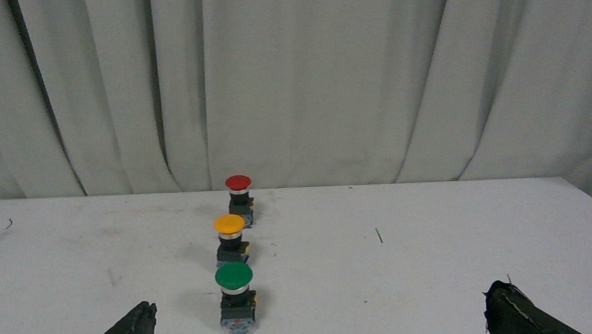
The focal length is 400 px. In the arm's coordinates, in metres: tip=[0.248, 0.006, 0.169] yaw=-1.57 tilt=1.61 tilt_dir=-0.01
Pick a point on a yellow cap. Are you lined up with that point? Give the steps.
Yellow cap: pixel (229, 224)
Spot straight below the gripper: below the image
Gap right in the image ≈ -0.066 m
Gap up in the image ≈ 0.344 m
Image right, in the arm's axes = (cos(yaw), sin(yaw)) = (cos(-1.57), sin(-1.57)) = (0.001, -1.000)
Image up, in the arm's axes = (-sin(yaw), cos(yaw)) = (1.000, 0.001)
Move = gap right × image right + gap up × image up = -0.066 × (0.001, -1.000) + 0.344 × (1.000, 0.001) = (0.344, 0.066) m
New position = tip + move = (0.248, 0.006) + (0.344, 0.066) = (0.592, 0.072) m
Length of the move = √(0.344² + 0.066²) = 0.350 m
Lined up (within 0.02 m)? 0.350 ≥ 0.02, so no
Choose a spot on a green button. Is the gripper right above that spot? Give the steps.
Green button: pixel (234, 276)
Spot straight below the gripper: below the image
Gap right in the image ≈ -0.052 m
Gap up in the image ≈ 0.247 m
Image right, in the arm's axes = (cos(yaw), sin(yaw)) = (cos(-1.57), sin(-1.57)) = (0.001, -1.000)
Image up, in the arm's axes = (-sin(yaw), cos(yaw)) = (1.000, 0.001)
Move = gap right × image right + gap up × image up = -0.052 × (0.001, -1.000) + 0.247 × (1.000, 0.001) = (0.247, 0.052) m
New position = tip + move = (0.248, 0.006) + (0.247, 0.052) = (0.495, 0.058) m
Length of the move = √(0.247² + 0.052²) = 0.252 m
Lined up (within 0.02 m)? 0.252 ≥ 0.02, so no
